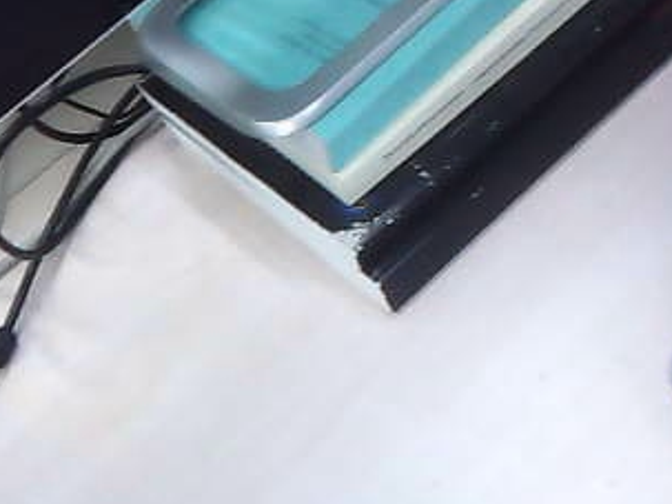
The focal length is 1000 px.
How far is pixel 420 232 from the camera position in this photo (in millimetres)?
525

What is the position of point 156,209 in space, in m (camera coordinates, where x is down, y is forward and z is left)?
(-0.026, 0.630, 0.113)

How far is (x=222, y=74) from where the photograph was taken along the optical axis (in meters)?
0.53

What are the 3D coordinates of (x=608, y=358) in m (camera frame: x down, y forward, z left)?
(0.051, 0.487, -0.132)

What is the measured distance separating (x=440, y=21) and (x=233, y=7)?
119 millimetres

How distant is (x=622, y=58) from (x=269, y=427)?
0.28 metres

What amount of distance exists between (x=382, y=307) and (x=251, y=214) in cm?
11.3

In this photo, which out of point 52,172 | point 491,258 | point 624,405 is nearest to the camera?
point 624,405

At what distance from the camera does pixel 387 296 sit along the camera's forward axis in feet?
1.72

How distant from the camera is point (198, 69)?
1.765 ft

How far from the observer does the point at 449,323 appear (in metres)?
0.52

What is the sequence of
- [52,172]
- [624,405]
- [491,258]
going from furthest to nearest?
[52,172] > [491,258] > [624,405]

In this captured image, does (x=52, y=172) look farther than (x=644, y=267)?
Yes

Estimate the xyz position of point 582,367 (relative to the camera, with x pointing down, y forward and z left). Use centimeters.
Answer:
(5.6, 48.8, -11.9)

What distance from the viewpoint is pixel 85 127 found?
2.174 feet

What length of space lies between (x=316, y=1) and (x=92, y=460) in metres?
0.27

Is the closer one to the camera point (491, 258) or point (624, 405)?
point (624, 405)

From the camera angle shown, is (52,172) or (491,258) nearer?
(491,258)

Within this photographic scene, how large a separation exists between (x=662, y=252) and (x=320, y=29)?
0.21m

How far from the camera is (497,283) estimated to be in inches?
20.81

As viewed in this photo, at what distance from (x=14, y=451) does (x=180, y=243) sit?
152mm

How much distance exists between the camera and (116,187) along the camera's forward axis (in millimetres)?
650

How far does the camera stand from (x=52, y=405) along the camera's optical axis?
1.846 ft
